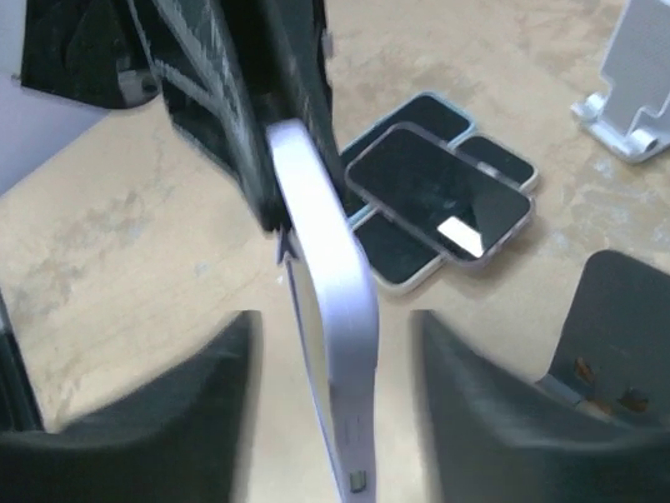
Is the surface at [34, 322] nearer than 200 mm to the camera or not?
no
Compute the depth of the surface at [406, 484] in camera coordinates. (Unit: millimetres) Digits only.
92
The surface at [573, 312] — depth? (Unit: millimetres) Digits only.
295
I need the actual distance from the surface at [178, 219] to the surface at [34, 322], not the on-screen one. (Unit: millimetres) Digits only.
171
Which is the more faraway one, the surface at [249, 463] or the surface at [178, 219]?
surface at [178, 219]
